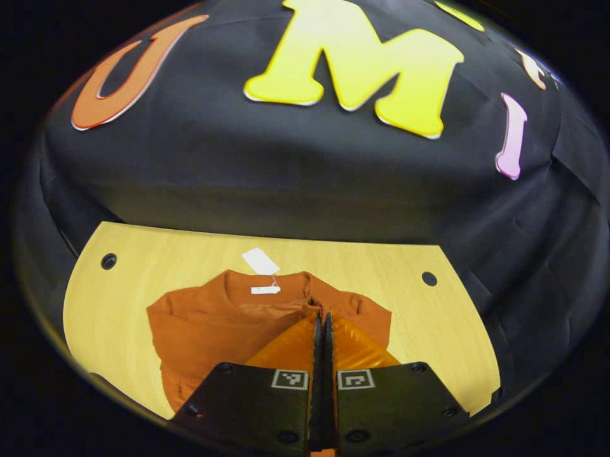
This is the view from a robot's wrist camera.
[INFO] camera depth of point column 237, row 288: 32.1 centimetres.
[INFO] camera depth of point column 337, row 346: 9.3 centimetres.
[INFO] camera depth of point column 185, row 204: 37.3 centimetres.
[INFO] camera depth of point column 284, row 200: 39.2 centimetres.
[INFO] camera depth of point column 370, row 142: 30.6 centimetres.
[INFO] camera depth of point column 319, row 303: 32.4 centimetres.
